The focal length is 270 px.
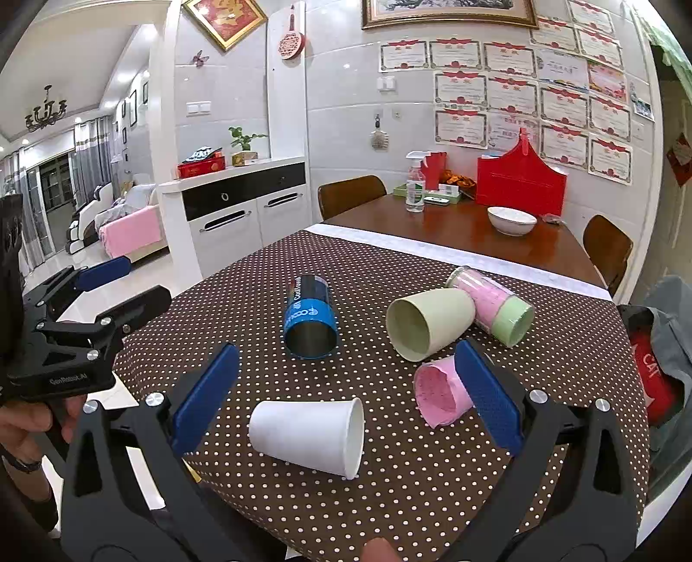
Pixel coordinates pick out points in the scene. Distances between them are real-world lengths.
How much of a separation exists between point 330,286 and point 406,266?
0.165m

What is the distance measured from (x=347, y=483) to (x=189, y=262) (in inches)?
54.01

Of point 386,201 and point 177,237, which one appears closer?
point 386,201

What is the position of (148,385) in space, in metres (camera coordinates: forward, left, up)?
(0.255, 0.265, -0.157)

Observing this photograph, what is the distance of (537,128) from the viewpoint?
34.99 inches

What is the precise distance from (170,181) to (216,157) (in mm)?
326

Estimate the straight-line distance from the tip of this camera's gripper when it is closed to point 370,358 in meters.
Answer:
0.209

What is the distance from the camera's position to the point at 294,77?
1.423 m

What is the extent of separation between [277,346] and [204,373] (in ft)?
0.896

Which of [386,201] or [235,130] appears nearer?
[386,201]

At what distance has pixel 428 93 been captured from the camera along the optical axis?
1109 millimetres

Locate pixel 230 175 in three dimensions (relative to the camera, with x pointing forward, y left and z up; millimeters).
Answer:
(1223, 604, 472)

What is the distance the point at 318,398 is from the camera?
0.267 metres

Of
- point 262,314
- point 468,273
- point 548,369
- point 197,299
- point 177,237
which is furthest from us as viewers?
point 177,237

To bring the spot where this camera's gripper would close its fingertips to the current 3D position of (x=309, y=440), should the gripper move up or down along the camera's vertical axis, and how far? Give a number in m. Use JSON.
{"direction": "down", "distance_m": 0.093}

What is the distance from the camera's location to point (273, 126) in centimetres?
167.3

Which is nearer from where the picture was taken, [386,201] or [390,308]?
[390,308]

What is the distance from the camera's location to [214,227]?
1216mm

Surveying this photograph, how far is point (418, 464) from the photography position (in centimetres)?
18.9

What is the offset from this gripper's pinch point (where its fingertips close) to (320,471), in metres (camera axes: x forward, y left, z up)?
(0.059, 0.026, -0.148)

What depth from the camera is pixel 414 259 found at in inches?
22.12

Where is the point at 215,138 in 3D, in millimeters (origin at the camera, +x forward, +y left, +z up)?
(1371, 821, 794)

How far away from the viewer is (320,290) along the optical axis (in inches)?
13.91

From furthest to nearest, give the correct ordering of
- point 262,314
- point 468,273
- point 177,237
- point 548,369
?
point 177,237
point 262,314
point 468,273
point 548,369

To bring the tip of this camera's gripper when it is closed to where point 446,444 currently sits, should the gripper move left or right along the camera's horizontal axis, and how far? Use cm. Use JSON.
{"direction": "right", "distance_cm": 9.5}

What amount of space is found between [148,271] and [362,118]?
242.4cm

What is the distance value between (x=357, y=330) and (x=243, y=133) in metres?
1.698
